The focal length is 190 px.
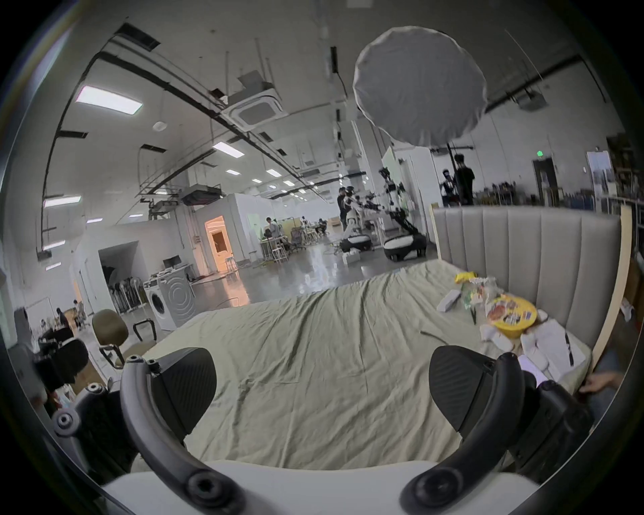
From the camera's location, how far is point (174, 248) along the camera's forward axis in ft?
20.649

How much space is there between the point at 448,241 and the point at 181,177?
346.17 inches

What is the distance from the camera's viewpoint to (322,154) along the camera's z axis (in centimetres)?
746.4

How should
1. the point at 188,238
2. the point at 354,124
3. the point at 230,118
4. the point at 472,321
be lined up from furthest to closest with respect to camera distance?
the point at 188,238 → the point at 354,124 → the point at 230,118 → the point at 472,321

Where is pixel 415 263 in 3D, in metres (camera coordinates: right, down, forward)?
(1.348, 0.086, 2.559)

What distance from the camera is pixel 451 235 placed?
0.917 metres

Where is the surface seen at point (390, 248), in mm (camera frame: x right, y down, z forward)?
(1063, -142, 2824)

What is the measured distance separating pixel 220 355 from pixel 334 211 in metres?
6.994

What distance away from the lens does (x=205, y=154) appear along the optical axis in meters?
4.159

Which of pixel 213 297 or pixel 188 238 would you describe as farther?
pixel 188 238

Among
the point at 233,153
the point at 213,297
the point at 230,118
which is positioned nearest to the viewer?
the point at 230,118

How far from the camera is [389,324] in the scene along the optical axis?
2.215ft

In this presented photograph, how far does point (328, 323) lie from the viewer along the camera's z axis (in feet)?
2.660

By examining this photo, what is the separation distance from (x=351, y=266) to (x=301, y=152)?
653.9 cm

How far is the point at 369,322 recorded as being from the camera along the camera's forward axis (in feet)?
2.403

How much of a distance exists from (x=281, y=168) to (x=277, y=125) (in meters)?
1.943

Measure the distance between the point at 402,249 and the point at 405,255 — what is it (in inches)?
4.12

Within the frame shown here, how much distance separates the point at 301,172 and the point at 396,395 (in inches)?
333.76

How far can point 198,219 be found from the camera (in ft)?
23.096

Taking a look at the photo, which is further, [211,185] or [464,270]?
[211,185]

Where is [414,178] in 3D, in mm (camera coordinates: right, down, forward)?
(1775, -1528, 3179)

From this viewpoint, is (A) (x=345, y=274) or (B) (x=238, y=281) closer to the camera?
(A) (x=345, y=274)

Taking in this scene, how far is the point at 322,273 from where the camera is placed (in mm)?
3537
